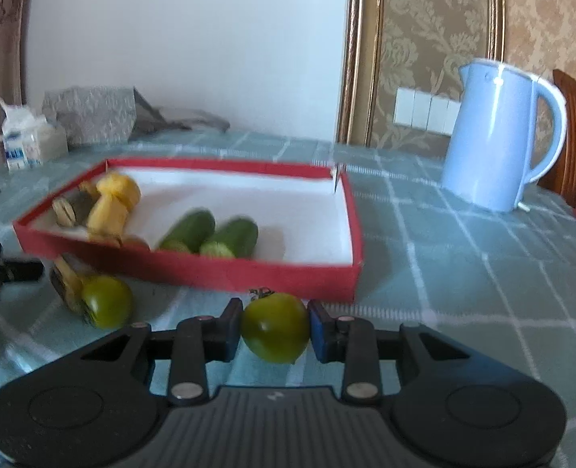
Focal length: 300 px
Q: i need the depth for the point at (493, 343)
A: 17.3 cm.
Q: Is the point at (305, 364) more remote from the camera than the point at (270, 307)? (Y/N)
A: Y.
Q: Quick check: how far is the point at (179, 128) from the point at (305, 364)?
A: 71.0 cm.
